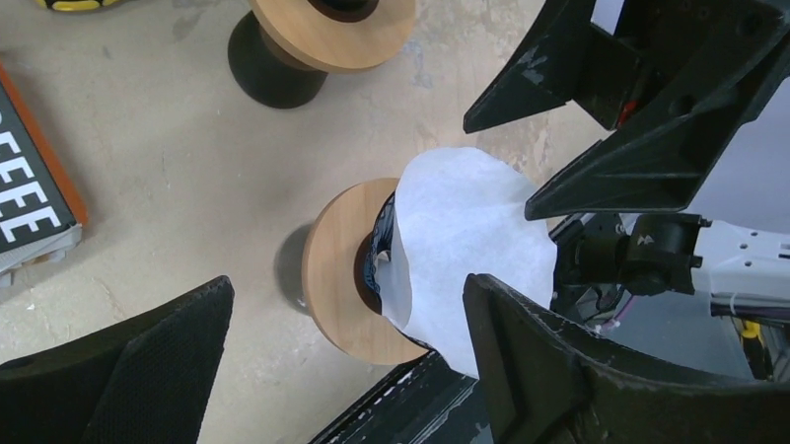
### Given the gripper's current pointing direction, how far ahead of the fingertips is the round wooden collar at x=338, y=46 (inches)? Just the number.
6.8

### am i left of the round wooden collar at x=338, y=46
nope

